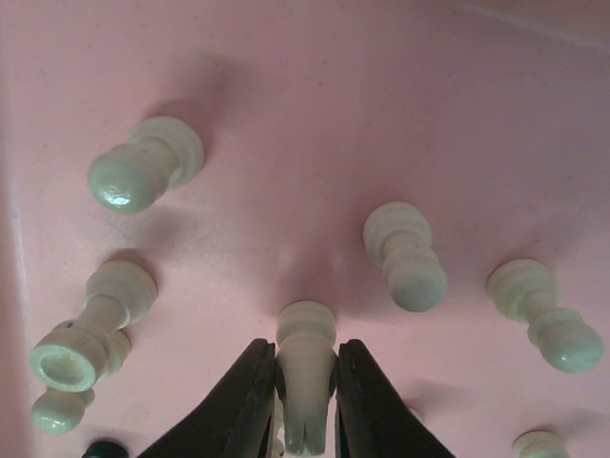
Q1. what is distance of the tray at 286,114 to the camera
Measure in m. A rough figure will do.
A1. 0.08m

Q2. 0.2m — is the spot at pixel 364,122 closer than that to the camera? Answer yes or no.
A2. Yes

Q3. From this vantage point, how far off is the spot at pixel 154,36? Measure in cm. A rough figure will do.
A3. 8cm

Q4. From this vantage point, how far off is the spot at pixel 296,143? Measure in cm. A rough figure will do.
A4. 8cm

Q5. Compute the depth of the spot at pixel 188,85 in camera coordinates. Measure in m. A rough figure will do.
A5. 0.08m

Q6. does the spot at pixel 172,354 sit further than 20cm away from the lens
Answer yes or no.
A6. No

